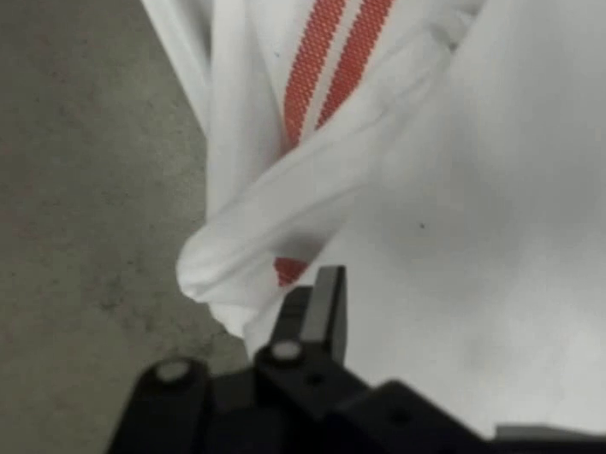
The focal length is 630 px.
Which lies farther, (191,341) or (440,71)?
(191,341)

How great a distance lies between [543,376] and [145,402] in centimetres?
20.1

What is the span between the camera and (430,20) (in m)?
0.216

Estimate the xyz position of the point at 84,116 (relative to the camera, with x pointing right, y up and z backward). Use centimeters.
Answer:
(-34.7, 17.9, -107.2)

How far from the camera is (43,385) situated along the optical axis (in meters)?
1.180

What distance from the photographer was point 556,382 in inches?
10.38

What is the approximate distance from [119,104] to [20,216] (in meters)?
0.252

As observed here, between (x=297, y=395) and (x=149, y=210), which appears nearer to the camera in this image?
(x=297, y=395)

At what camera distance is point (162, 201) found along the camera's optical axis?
1.092 metres

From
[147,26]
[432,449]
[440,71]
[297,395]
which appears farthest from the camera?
[147,26]

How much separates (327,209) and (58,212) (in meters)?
0.981

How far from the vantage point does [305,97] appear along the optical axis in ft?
0.746

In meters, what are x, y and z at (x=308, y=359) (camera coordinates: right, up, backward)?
(0.001, -0.023, -0.111)

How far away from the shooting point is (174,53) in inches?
9.63

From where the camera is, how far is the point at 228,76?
24.0 cm

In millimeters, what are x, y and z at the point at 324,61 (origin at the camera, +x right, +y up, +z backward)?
(8, 59, -224)

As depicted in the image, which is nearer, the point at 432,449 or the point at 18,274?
the point at 432,449

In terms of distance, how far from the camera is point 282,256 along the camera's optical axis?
0.747ft

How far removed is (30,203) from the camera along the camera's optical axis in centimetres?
111.2

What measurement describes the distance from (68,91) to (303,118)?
0.931 m

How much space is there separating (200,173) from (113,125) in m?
0.156

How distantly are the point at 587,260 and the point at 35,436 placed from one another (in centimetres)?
118.0

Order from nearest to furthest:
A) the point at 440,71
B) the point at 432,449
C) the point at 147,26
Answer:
the point at 432,449 → the point at 440,71 → the point at 147,26
